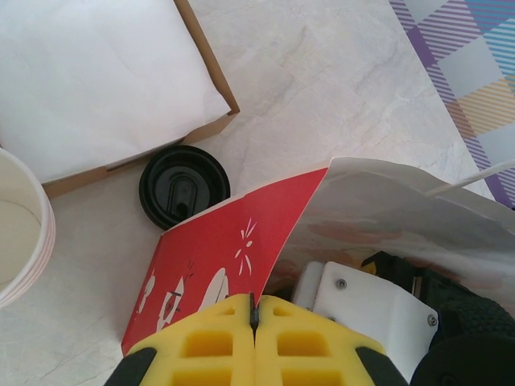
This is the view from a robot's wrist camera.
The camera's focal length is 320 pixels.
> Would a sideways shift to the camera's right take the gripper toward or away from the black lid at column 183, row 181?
away from
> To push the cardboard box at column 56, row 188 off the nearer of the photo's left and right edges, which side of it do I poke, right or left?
right
